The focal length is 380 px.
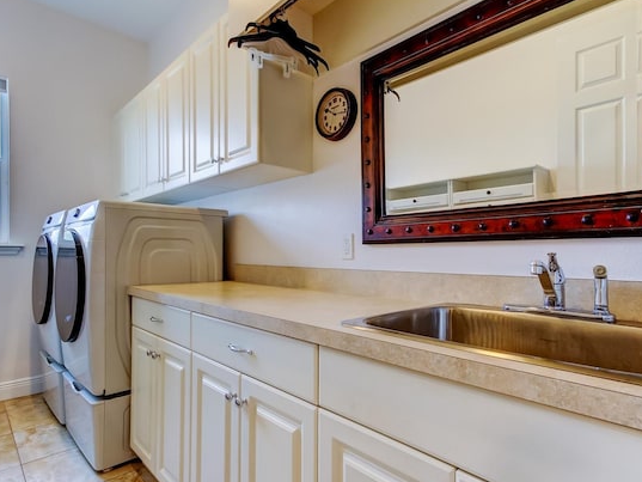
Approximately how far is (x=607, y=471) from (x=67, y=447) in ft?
8.16

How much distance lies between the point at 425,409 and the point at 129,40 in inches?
150

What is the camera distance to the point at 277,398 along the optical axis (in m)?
1.07

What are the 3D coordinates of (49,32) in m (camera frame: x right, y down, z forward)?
(-2.11, -1.62, 2.88)

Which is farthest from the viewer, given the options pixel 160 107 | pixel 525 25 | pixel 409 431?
pixel 160 107

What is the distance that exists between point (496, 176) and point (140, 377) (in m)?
1.79

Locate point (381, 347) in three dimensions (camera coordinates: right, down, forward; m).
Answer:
(0.13, 0.23, 0.82)

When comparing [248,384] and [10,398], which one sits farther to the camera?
[10,398]

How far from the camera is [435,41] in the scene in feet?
4.67

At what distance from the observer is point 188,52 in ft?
7.13

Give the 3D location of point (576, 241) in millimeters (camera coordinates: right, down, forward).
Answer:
(731, 0, 1092)

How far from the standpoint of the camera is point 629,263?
3.32ft

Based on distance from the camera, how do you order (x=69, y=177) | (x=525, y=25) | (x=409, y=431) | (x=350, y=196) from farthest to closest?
(x=69, y=177)
(x=350, y=196)
(x=525, y=25)
(x=409, y=431)

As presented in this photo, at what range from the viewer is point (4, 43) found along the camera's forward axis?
2.70 metres

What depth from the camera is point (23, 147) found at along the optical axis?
278cm

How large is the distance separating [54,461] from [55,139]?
228cm

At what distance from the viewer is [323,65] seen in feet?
6.02

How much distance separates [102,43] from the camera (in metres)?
3.14

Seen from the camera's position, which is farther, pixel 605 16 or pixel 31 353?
pixel 31 353

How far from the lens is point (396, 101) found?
156 centimetres

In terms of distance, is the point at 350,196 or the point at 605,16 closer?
the point at 605,16

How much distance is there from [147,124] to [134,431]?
1.94m

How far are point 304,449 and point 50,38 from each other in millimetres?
3514
